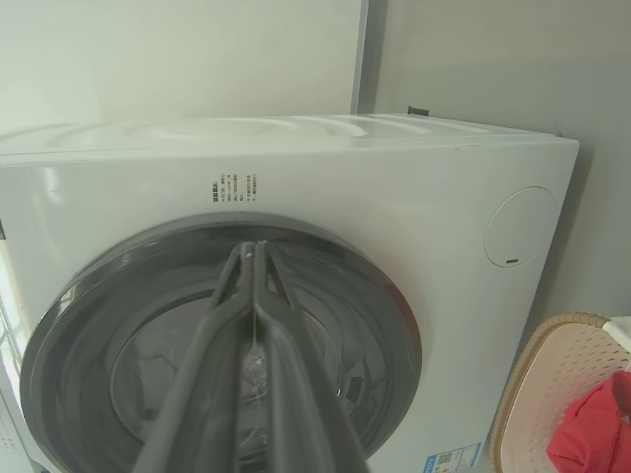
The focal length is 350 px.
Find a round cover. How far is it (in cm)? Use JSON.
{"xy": [520, 226], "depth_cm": 45.5}
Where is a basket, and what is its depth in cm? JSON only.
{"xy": [533, 387], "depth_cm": 41.1}
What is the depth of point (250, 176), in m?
0.379
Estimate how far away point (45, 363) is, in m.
0.398
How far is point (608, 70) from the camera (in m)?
0.407
